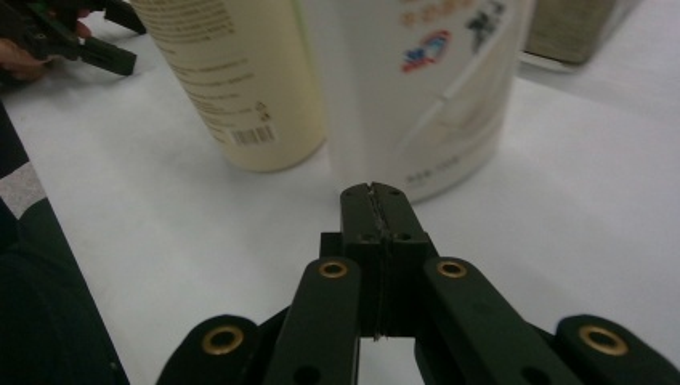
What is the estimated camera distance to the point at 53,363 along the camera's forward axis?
22.8 centimetres

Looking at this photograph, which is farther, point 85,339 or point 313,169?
point 85,339

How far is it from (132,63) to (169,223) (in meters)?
0.199

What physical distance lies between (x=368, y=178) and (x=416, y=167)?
0.080ft

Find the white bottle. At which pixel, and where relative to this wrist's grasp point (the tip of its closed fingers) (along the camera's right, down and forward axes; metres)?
[425,89], offset (0.025, -0.049, 0.025)

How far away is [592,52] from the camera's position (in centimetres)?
21.6

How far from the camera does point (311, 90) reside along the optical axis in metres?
0.196

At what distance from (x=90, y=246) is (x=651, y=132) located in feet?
1.088

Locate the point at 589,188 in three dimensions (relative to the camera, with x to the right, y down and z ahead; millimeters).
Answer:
(129, -2, 177)

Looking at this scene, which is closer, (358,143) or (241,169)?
(358,143)

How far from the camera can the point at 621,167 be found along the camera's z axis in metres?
0.181

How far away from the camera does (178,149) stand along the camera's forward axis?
25.1cm

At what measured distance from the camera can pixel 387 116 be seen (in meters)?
0.146

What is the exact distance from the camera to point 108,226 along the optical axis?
0.714ft

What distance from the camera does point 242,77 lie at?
16.5cm

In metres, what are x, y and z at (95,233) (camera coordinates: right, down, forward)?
(-0.152, 0.025, 0.216)

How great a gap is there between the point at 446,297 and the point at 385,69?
0.092 meters

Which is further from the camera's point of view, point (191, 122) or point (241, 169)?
point (191, 122)

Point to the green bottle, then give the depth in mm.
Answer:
[231,79], 164 mm
